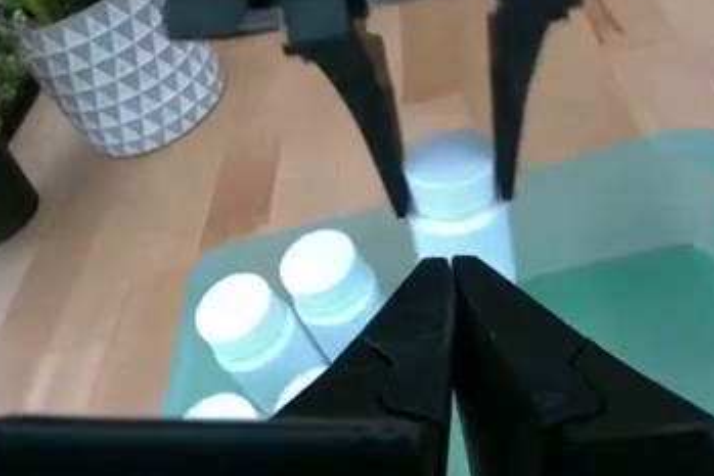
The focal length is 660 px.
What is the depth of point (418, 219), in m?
0.267
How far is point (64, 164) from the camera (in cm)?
57.2
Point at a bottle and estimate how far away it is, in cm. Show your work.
Location: (328, 274)
Edge pixels: (297, 312), (365, 264)
Size in the image = sqrt((365 - 297)^2 + (312 - 264)^2) = 83 px
True size: about 3.7 cm
Distance from the camera = focal length * true size / size in the image = 660 * 3.7 / 83 = 29.4 cm
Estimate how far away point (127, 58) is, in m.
0.492
